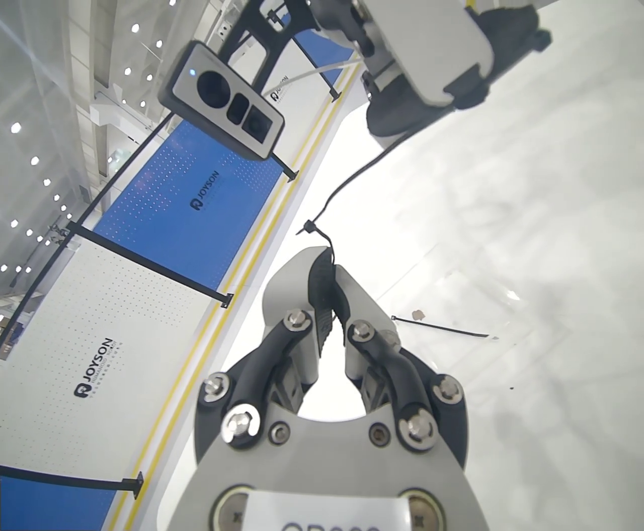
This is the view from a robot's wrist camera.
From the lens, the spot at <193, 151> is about 192.7 cm away.
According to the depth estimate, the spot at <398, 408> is 6.3 cm from the camera.
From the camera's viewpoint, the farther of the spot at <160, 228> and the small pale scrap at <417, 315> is the spot at <160, 228>.
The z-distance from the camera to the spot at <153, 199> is 174.2 cm.
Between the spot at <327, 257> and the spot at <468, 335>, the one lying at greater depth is the spot at <468, 335>.
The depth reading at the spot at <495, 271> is 21.8 cm.
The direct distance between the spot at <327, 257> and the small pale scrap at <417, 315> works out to 17.0 cm.
